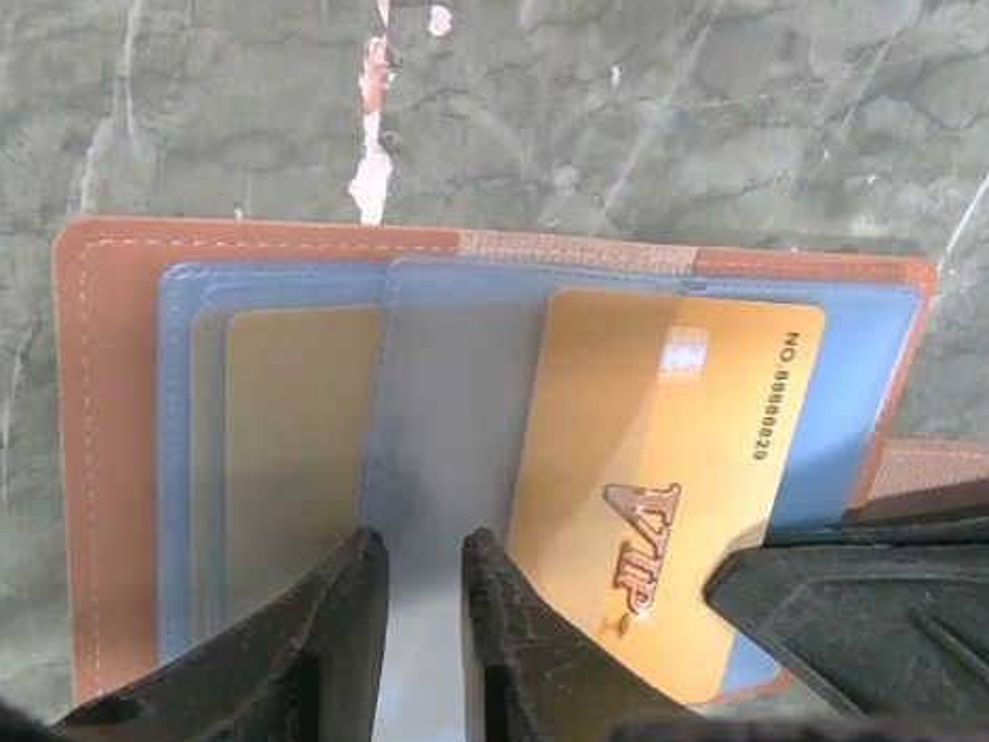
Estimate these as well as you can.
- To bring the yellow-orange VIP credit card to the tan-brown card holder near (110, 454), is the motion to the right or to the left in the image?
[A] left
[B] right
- [A]
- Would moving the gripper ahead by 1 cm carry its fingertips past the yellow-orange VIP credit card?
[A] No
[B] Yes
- [A]
